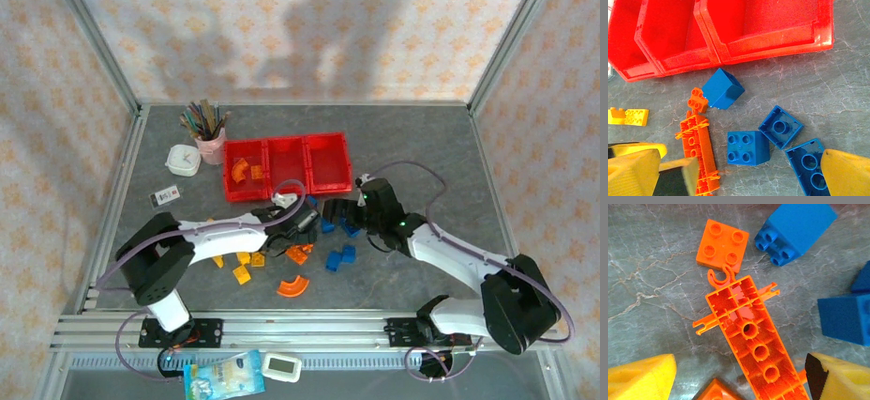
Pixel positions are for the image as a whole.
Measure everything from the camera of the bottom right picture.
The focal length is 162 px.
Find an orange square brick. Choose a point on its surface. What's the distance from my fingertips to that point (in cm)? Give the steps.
Where the fingertips would meet: at (739, 361), depth ≈ 9.4 cm
Orange square brick: at (722, 244), depth ≈ 11.4 cm
Ahead = object depth - fingertip depth = 11.4 - 9.4 = 2.0 cm
Right of the fingertips ≈ -1.1 cm
Down from the fingertips ≈ -7.6 cm
Distance = sqrt(ahead^2 + right^2 + down^2) = sqrt(2.0^2 + (-1.1)^2 + (-7.6)^2) = 7.9 cm
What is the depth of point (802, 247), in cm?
10.1
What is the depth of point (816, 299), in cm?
13.6
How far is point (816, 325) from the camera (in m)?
0.14
